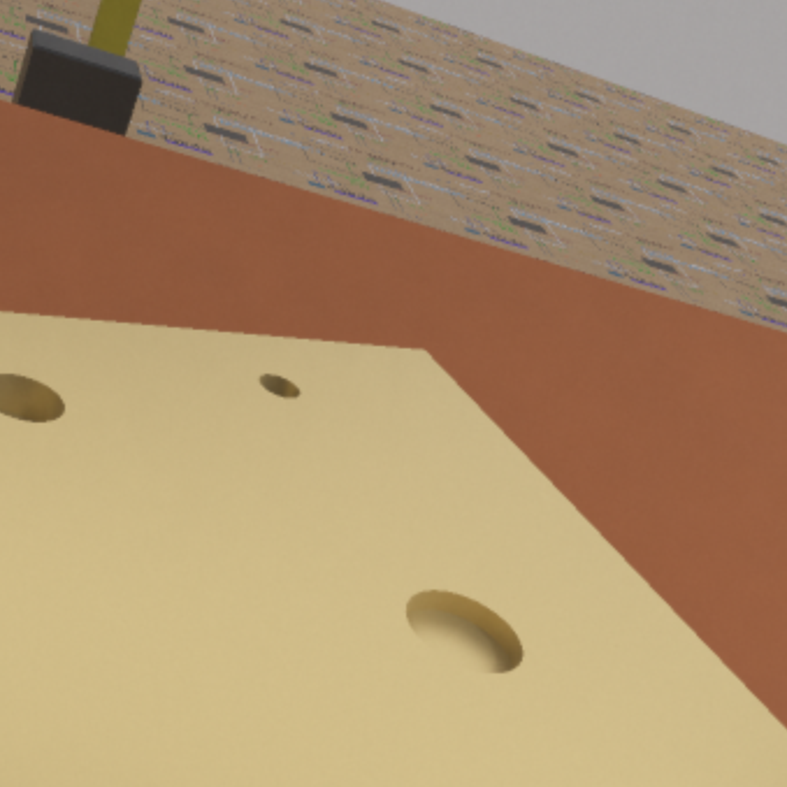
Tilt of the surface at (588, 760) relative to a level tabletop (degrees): 0 deg
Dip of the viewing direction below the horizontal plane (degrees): 24 deg
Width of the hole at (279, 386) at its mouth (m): 0.01 meters
